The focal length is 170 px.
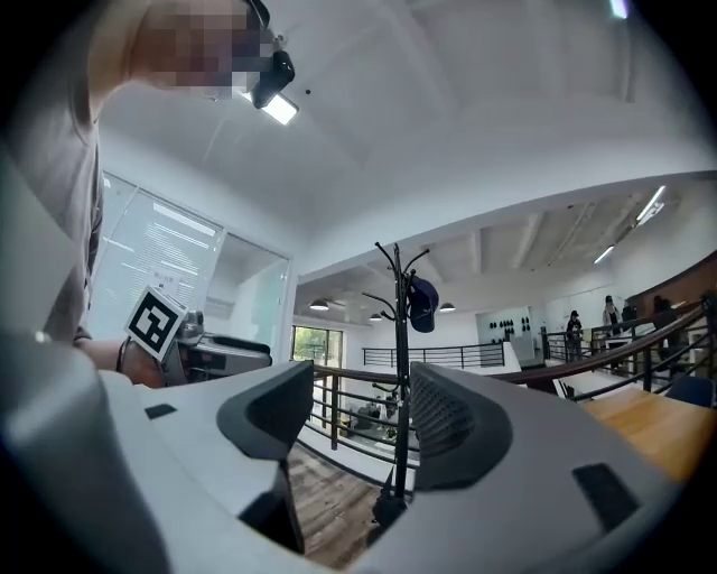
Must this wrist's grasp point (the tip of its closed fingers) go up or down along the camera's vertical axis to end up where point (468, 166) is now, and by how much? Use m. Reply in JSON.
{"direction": "up", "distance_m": 1.159}

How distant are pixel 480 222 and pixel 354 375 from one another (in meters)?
1.689

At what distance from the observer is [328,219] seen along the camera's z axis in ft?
7.811

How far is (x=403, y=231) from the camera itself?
1.459 meters

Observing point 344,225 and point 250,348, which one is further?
point 344,225

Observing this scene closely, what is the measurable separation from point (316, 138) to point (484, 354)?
7549mm

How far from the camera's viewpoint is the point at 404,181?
1.666m

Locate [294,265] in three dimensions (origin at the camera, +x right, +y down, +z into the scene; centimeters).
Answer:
(-90.0, -27.9, 225.8)

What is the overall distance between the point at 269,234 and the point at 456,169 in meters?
2.280

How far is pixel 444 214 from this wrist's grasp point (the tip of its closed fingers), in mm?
1490

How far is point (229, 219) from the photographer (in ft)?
5.373

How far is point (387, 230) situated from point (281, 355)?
183.0 centimetres

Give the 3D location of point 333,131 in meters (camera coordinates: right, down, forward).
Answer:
(-0.319, -1.907, 1.670)

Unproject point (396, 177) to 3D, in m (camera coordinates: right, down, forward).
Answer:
(0.435, -1.263, 1.774)

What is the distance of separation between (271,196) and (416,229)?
2.112 metres

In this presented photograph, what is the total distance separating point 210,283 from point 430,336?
676.0 cm

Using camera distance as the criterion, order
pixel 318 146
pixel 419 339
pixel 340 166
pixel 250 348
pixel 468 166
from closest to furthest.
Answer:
pixel 250 348, pixel 468 166, pixel 318 146, pixel 340 166, pixel 419 339

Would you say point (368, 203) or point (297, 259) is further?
point (297, 259)

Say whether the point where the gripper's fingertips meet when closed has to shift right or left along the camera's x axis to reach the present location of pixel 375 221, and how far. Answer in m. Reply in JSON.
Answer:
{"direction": "right", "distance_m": 0.185}

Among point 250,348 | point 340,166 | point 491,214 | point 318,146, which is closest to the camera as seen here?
point 250,348

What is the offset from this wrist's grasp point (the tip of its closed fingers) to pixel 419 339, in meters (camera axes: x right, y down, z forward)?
(2.421, 2.098, 6.275)

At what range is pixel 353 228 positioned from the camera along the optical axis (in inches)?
76.16

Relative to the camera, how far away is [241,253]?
73.96 inches

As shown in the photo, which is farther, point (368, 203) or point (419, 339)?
point (419, 339)

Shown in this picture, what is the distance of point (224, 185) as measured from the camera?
1619 millimetres

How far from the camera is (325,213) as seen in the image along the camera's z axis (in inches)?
98.85

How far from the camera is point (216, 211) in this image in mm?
1525
